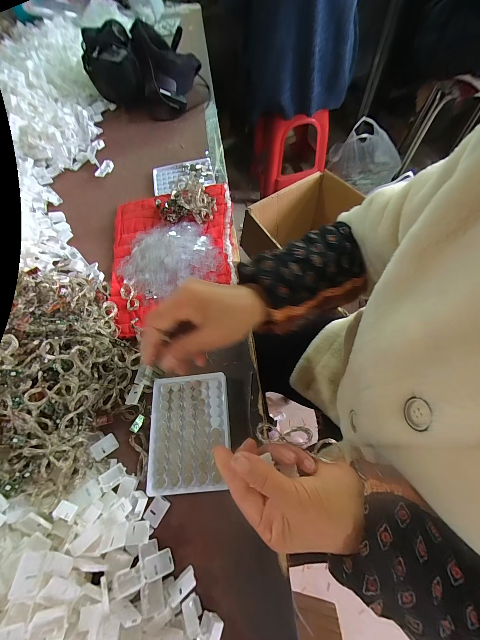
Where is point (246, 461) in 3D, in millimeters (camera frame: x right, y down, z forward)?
(5, 116, 208)

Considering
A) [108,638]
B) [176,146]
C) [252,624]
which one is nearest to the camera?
[108,638]

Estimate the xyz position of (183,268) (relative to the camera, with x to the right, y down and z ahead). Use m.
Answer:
(-0.096, -0.088, 0.432)

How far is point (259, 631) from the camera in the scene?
0.797 ft

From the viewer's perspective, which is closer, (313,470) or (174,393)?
(313,470)

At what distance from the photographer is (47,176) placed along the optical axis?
587mm

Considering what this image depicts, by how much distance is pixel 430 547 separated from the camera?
0.186 meters

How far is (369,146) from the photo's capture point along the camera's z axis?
4.493 ft

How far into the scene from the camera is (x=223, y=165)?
0.573 m

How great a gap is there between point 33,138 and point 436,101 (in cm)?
173.6

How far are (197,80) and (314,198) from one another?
1.696 feet

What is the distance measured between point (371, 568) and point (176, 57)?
1060 mm

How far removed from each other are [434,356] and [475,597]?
173 mm

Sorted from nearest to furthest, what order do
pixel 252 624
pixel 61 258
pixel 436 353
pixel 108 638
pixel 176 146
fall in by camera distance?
pixel 436 353, pixel 108 638, pixel 252 624, pixel 61 258, pixel 176 146

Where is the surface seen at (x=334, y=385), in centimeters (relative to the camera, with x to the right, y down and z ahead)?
(16.1, 11.2, 42.9)

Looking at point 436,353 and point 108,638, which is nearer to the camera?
point 436,353

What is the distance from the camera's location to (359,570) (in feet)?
0.584

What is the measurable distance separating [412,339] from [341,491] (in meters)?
0.133

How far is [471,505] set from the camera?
16.7 cm

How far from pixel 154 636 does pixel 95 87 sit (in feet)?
3.576

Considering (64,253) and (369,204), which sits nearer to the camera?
(369,204)

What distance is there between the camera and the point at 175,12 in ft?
3.735

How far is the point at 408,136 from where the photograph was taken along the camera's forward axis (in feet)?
5.083
